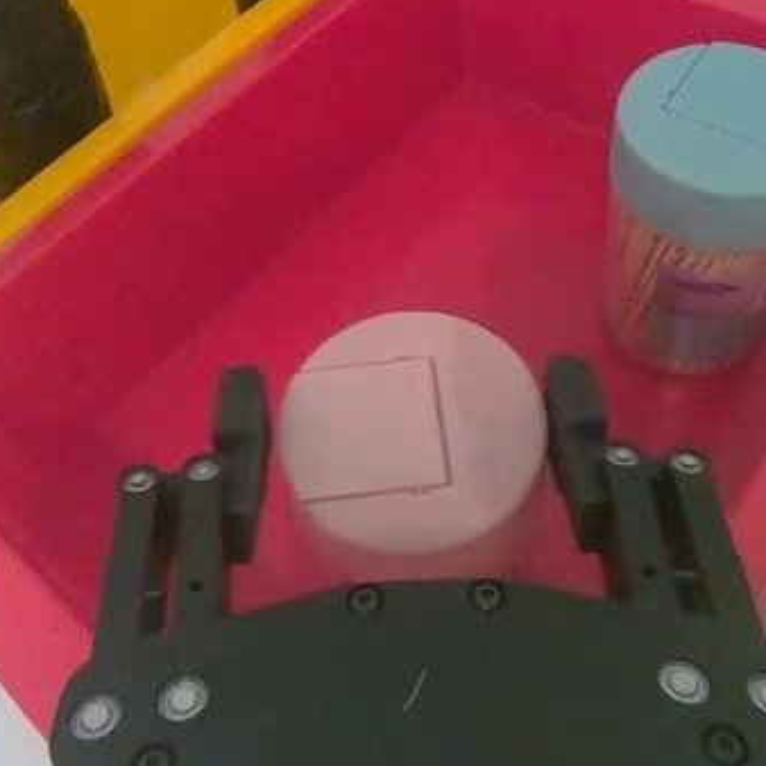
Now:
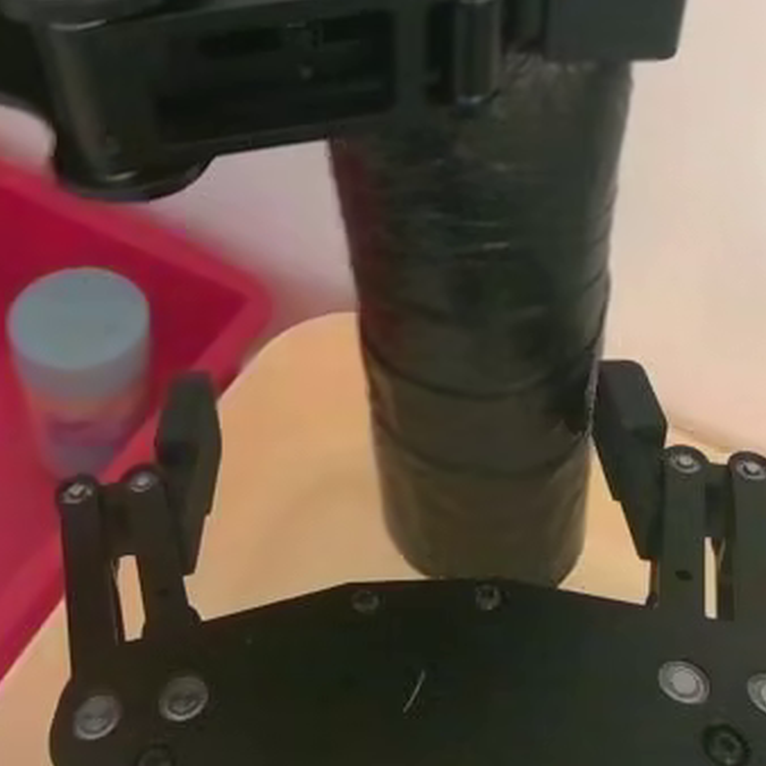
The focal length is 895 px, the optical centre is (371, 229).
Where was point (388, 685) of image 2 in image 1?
on the gripper
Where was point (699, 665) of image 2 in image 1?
on the gripper
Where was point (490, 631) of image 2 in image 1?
on the gripper
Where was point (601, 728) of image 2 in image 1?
on the gripper
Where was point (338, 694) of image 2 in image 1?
on the gripper
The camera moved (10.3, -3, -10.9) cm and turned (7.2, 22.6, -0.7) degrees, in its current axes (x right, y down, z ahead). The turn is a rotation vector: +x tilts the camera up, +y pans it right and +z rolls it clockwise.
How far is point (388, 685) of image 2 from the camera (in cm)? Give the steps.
Same point in image 1: it moves with the camera, so can't triangulate
Estimated depth: about 9.0 cm
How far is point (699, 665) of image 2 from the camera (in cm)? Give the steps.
Same point in image 1: it moves with the camera, so can't triangulate
Estimated depth: about 9.1 cm
